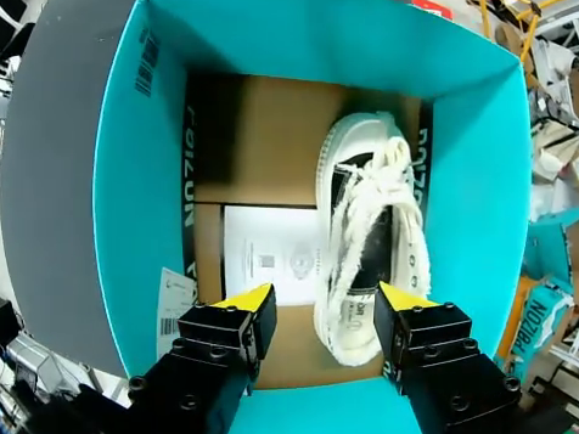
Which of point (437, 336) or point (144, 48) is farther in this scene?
point (144, 48)

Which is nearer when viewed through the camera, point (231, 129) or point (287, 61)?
point (287, 61)

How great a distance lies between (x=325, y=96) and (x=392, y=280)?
20.1 centimetres

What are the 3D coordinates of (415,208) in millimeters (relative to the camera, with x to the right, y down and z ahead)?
(100, -6, 188)

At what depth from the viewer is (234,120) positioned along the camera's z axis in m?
0.25

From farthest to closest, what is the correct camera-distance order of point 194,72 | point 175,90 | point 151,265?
point 194,72, point 175,90, point 151,265

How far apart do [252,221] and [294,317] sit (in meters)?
0.12

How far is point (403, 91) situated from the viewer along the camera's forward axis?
24.6cm

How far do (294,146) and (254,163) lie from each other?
0.04 metres

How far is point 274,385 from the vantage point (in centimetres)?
29.1

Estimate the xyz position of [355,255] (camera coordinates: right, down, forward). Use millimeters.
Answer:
(47, 28, 179)

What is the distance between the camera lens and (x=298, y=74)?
235mm

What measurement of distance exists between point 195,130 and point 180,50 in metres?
0.09

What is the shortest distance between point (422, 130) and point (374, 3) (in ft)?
0.61

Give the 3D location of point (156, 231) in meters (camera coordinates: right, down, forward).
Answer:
(-0.101, 0.013, 0.176)

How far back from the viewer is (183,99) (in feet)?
0.67

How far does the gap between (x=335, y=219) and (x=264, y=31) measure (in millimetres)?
161

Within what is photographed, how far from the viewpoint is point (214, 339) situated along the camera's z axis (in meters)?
0.08

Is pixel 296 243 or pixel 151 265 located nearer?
pixel 151 265

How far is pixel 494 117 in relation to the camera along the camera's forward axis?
0.15 meters

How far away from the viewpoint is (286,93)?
0.816 feet

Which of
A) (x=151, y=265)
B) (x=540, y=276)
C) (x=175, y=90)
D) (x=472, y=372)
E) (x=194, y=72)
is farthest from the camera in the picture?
(x=540, y=276)

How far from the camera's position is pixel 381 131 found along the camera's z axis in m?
0.21
